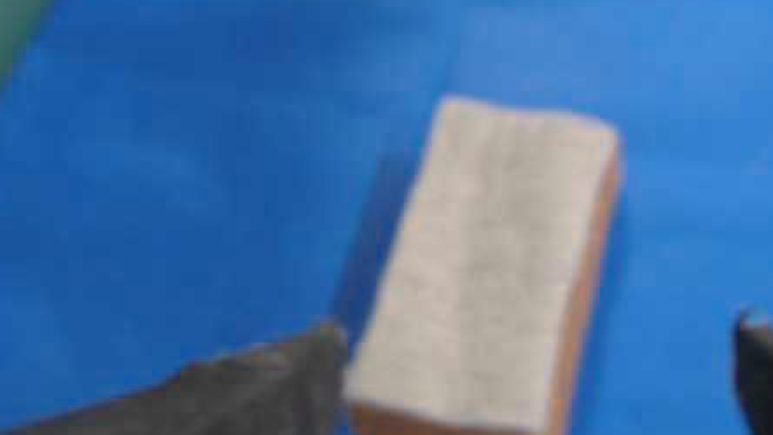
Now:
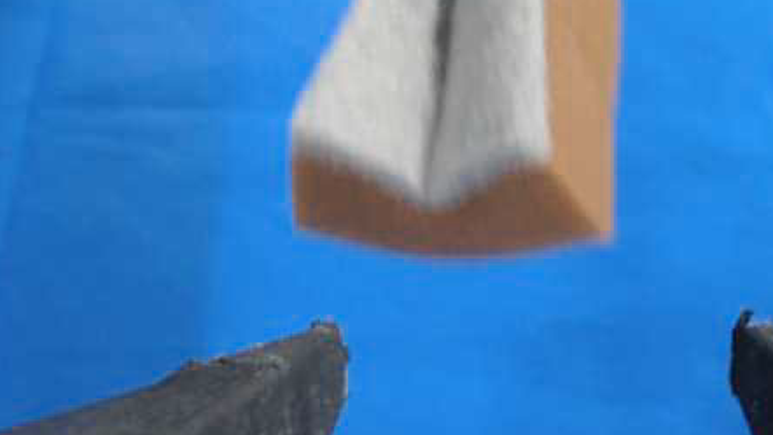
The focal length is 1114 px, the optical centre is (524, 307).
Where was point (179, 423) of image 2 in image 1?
on the gripper
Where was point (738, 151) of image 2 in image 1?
out of view
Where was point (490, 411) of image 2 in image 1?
out of view
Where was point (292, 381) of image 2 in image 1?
on the gripper
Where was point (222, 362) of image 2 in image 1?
on the gripper
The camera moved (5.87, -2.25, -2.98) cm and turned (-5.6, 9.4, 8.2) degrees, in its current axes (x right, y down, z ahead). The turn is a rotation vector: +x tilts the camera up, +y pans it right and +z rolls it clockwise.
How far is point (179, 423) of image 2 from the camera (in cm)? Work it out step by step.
Same point in image 1: it moves with the camera, so can't triangulate
Depth by eye ≈ 11.5 cm
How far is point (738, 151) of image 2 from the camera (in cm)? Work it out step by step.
Same point in image 1: out of view, so can't triangulate
Depth by eye ≈ 38.5 cm
